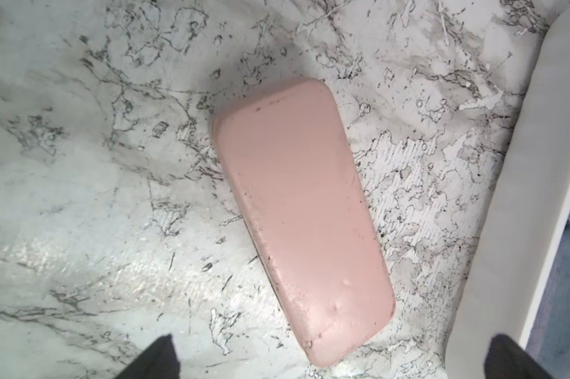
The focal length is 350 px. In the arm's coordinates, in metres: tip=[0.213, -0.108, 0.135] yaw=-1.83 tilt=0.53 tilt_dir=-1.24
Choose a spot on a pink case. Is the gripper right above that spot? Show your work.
Pink case: at (278, 133)
Where the gripper would land: (231, 212)
Error right in the picture ≈ 0.020 m
Error up in the picture ≈ 0.047 m
Picture right, in the arm's axes = (cos(yaw), sin(yaw)) = (cos(-1.83), sin(-1.83)) = (-0.256, -0.967)
Picture up, in the arm's axes = (-sin(yaw), cos(yaw)) = (0.967, -0.256)
Move = error right · picture right + error up · picture up = 0.020 · (-0.256, -0.967) + 0.047 · (0.967, -0.256) = (0.040, -0.031) m
New position = tip + move = (0.213, -0.108) + (0.040, -0.031) = (0.253, -0.139) m
Distance to move = √(0.040² + (-0.031)²) = 0.051 m
Lined up (within 0.02 m)? 0.051 ≥ 0.02, so no
